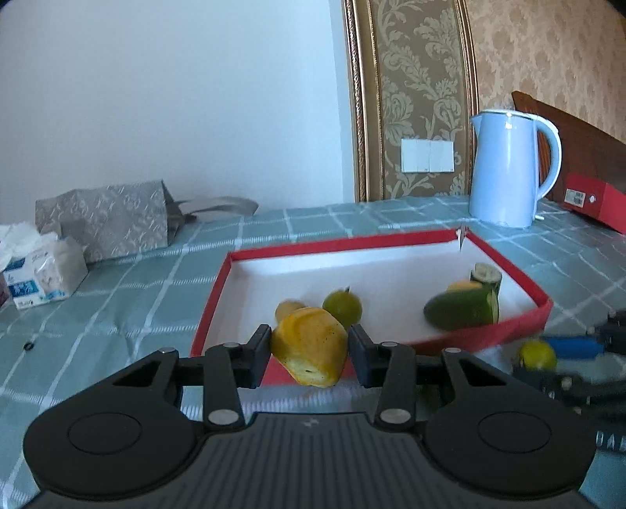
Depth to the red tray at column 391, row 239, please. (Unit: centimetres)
36.8 cm
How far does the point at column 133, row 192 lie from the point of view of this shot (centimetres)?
42.6 cm
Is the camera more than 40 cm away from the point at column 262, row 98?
Yes
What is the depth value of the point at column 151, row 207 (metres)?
0.448 m
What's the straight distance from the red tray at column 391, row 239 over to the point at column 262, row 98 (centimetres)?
54.8 cm
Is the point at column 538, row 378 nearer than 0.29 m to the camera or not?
Yes
